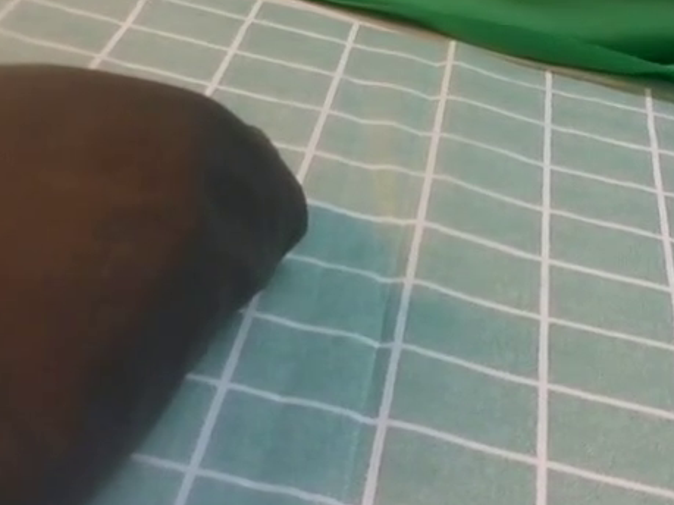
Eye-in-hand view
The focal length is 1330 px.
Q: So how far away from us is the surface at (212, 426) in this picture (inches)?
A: 13.7 inches.
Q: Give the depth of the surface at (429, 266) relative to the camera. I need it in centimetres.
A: 43.1 centimetres.
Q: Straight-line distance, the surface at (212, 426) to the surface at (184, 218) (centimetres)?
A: 5.5 centimetres.
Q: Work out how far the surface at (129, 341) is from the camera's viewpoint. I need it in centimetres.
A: 31.5 centimetres.
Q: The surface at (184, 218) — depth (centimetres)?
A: 34.8 centimetres.
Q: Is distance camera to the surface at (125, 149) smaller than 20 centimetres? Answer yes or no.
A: No.
